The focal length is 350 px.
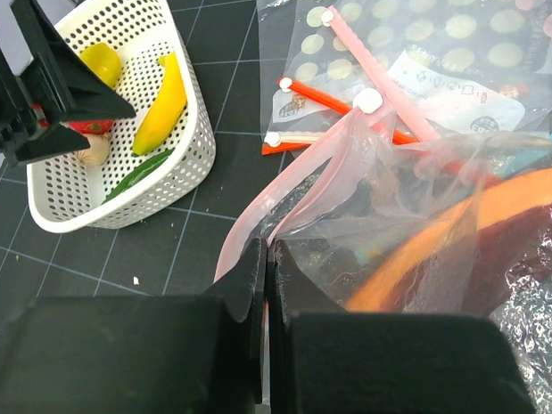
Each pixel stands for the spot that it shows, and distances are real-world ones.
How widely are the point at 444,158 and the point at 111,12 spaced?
19.04 inches

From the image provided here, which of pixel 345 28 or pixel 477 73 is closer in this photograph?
pixel 477 73

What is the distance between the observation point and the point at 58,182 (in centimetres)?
44.9

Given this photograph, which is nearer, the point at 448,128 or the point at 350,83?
the point at 448,128

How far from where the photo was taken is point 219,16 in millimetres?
514

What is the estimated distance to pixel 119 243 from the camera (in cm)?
44.5

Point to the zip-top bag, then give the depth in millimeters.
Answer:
[407, 186], 329 millimeters

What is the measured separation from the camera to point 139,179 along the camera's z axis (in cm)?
42.6

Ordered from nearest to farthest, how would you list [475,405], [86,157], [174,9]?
1. [475,405]
2. [86,157]
3. [174,9]

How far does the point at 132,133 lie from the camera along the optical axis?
49.3cm

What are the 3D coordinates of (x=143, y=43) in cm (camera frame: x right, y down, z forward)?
(-20.5, -25.3, 53.3)

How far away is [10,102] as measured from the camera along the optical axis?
27.0 cm

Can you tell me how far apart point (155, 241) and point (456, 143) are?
344 mm

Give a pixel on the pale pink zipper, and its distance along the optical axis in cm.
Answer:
(286, 179), 16.7 cm

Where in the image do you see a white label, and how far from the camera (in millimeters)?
[442, 84], 347 millimeters

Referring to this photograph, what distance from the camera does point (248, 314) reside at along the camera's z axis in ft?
0.232

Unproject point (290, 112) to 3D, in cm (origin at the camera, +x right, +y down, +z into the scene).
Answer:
(1.6, -11.0, 40.6)

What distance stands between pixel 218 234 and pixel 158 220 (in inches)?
3.62

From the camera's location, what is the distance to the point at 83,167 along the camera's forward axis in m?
0.495

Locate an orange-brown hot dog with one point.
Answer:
(449,229)

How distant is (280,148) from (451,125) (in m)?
0.174
